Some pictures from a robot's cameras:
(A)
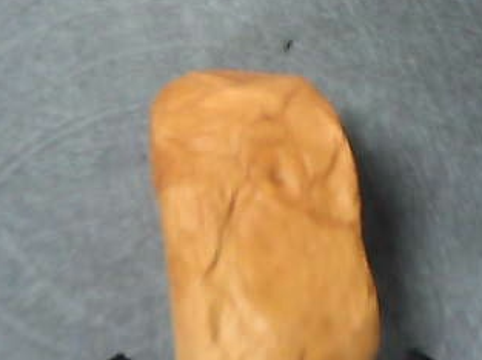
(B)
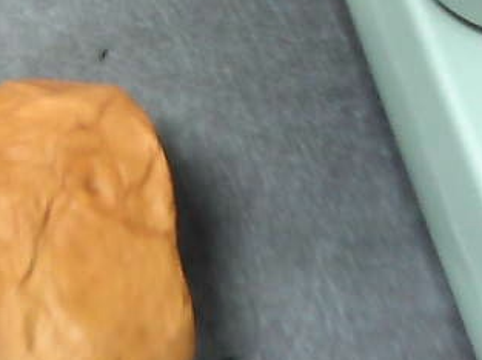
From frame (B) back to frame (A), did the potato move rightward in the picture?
yes
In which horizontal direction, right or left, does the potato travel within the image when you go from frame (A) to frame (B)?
left
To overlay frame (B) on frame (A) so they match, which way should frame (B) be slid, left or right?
right
